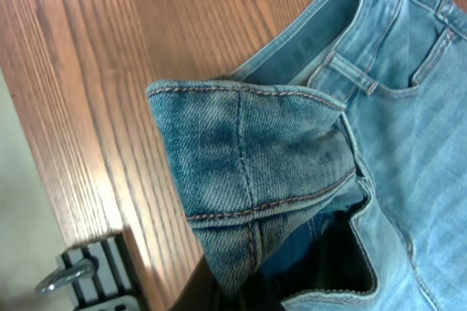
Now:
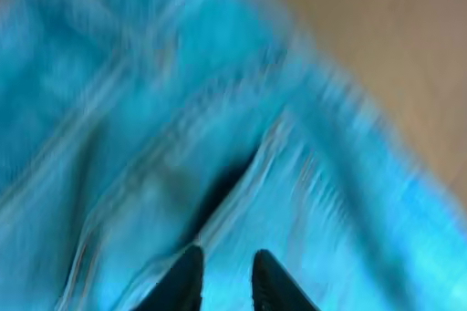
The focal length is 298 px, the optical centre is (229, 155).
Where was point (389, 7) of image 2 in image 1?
out of view
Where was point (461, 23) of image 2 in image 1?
out of view
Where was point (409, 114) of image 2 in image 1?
out of view
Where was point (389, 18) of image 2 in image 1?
out of view
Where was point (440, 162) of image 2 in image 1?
out of view
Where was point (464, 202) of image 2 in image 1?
out of view
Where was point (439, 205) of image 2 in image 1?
out of view
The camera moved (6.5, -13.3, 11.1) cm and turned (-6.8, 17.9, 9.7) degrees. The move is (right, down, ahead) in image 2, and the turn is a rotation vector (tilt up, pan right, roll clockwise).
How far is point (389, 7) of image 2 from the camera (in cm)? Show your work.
In image 1: out of view, so can't triangulate
Depth by eye ≈ 21.9 cm
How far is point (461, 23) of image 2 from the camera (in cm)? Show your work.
In image 1: out of view, so can't triangulate
Depth by eye ≈ 24.3 cm
